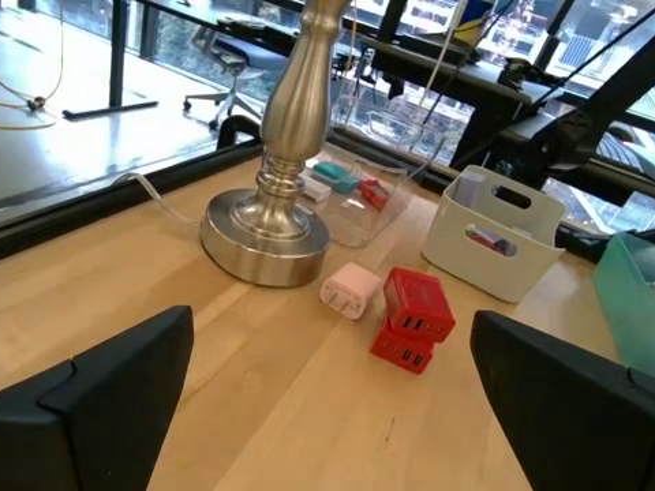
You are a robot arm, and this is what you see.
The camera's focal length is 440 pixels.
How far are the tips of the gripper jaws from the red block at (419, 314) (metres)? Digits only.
0.250

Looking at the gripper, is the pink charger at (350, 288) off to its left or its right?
right

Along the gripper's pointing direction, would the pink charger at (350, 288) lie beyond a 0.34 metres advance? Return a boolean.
False

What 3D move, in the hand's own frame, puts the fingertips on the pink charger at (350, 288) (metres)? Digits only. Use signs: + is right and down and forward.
0.043, 0.111, 0.263

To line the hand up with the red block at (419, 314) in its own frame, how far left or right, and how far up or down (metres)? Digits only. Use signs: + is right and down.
0.090, 0.107

